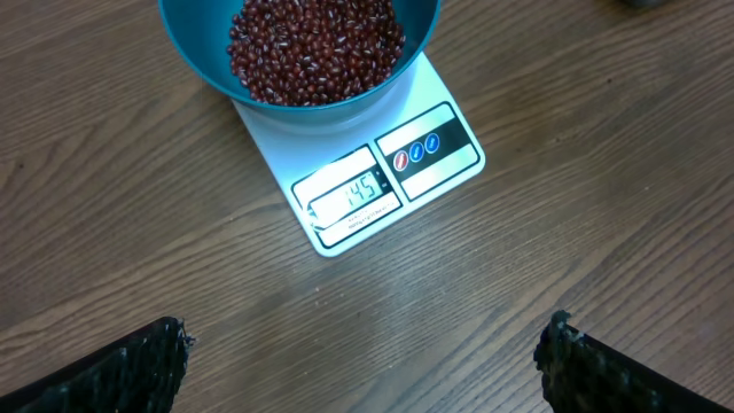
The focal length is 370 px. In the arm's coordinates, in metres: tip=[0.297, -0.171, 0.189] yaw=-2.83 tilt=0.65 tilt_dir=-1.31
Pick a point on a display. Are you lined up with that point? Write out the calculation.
Display: pixel (356, 194)
Spot straight below the gripper: (356, 300)
Error right in the image ~ -0.001 m
Error up in the image ~ 0.080 m
Image right, in the arm's axes = (cos(yaw), sin(yaw)) = (cos(-2.83), sin(-2.83)) = (-0.952, -0.307)
Image up, in the arm's axes = (-sin(yaw), cos(yaw)) = (0.307, -0.952)
Move = error right * image right + error up * image up = -0.001 * (-0.952, -0.307) + 0.080 * (0.307, -0.952) = (0.026, -0.076) m
Goal = tip + move = (0.297, -0.171) + (0.026, -0.076) = (0.323, -0.247) m
Length of the move = sqrt(0.026**2 + (-0.076)**2) = 0.080 m
Lined up (within 0.02 m)? 0.080 >= 0.02, so no
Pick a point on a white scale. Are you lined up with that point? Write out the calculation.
White scale: pixel (362, 166)
Spot straight below the gripper: (356, 300)
Error right in the image ~ 0.003 m
Error up in the image ~ 0.101 m
Image right, in the arm's axes = (cos(yaw), sin(yaw)) = (cos(-2.83), sin(-2.83)) = (-0.952, -0.307)
Image up, in the arm's axes = (-sin(yaw), cos(yaw)) = (0.307, -0.952)
Move = error right * image right + error up * image up = 0.003 * (-0.952, -0.307) + 0.101 * (0.307, -0.952) = (0.028, -0.097) m
Goal = tip + move = (0.297, -0.171) + (0.028, -0.097) = (0.325, -0.268) m
Length of the move = sqrt(0.028**2 + (-0.097)**2) = 0.101 m
Lined up (within 0.02 m)? 0.101 >= 0.02, so no
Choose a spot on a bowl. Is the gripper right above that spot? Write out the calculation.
Bowl: pixel (197, 18)
Spot straight below the gripper: (356, 300)
Error right in the image ~ -0.110 m
Error up in the image ~ 0.185 m
Image right, in the arm's axes = (cos(yaw), sin(yaw)) = (cos(-2.83), sin(-2.83)) = (-0.952, -0.307)
Image up, in the arm's axes = (-sin(yaw), cos(yaw)) = (0.307, -0.952)
Move = error right * image right + error up * image up = -0.110 * (-0.952, -0.307) + 0.185 * (0.307, -0.952) = (0.162, -0.142) m
Goal = tip + move = (0.297, -0.171) + (0.162, -0.142) = (0.459, -0.313) m
Length of the move = sqrt(0.162**2 + (-0.142)**2) = 0.215 m
Lined up (within 0.02 m)? 0.215 >= 0.02, so no
